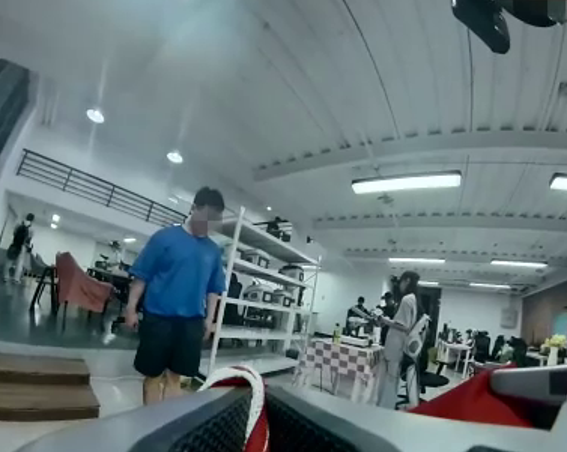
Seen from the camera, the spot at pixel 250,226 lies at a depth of 2.53 m.
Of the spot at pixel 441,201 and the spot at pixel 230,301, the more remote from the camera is the spot at pixel 441,201.
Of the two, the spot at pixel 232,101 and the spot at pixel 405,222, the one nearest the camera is the spot at pixel 232,101.
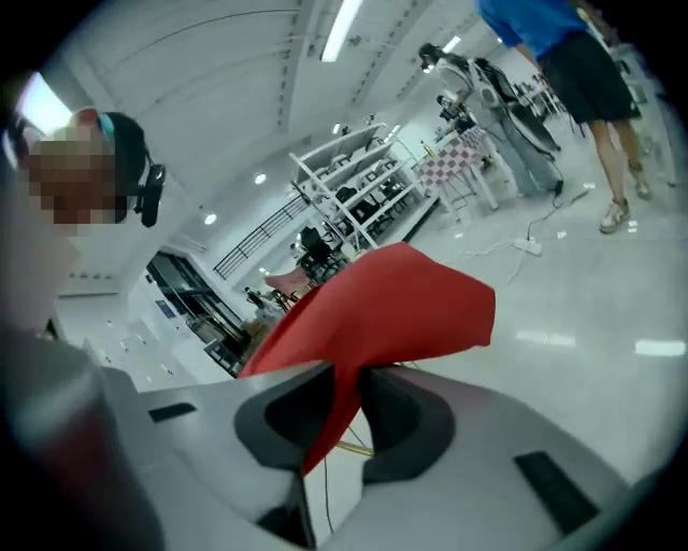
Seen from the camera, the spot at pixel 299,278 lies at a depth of 3.06 m.
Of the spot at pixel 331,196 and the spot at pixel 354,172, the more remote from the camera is the spot at pixel 354,172.
